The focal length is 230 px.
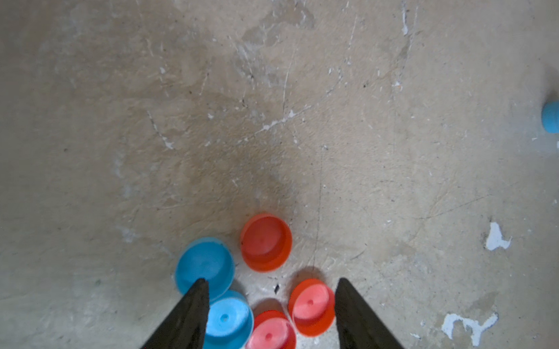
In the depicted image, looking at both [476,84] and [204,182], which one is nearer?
[204,182]

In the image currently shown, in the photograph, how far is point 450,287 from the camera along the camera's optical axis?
169 mm

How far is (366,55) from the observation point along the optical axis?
135 mm

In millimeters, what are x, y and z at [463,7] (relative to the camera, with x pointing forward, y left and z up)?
(161, -133, 113)

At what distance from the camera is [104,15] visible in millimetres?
91

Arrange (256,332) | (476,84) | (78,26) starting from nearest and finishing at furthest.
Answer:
(78,26)
(256,332)
(476,84)

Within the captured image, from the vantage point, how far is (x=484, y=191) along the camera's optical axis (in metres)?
0.177

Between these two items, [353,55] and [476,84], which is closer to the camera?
[353,55]

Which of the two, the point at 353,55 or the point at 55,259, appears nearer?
the point at 55,259

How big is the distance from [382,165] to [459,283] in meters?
0.108

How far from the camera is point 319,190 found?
0.424 ft

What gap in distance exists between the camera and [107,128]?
0.308ft

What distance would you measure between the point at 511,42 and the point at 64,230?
1.023 ft

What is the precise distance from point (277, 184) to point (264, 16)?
83 mm

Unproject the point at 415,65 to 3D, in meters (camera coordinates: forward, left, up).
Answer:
(0.149, -0.090, 0.068)

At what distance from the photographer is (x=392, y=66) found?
0.142 metres

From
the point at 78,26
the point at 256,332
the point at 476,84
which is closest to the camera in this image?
the point at 78,26

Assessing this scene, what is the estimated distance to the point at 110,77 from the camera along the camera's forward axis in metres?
0.093

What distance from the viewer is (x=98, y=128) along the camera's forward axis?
93mm

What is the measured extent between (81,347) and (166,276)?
0.041m

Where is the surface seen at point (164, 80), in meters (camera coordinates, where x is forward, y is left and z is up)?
(0.100, 0.053, 0.040)
